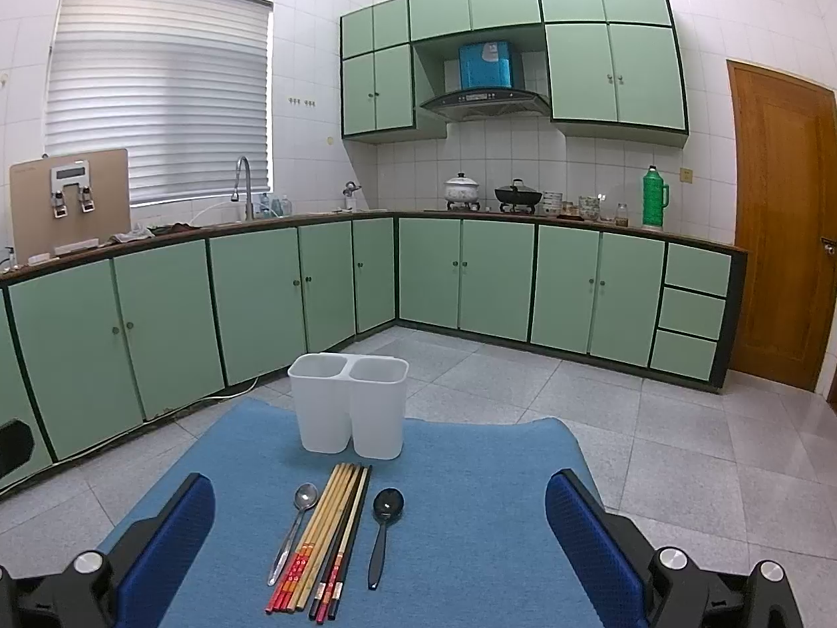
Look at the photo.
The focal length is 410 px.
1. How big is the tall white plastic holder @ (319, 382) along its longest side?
approximately 13.7 centimetres
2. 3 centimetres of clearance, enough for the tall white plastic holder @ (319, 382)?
nope
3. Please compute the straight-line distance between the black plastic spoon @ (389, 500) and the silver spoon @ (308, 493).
approximately 10.0 centimetres
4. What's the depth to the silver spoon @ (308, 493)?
approximately 46.7 centimetres
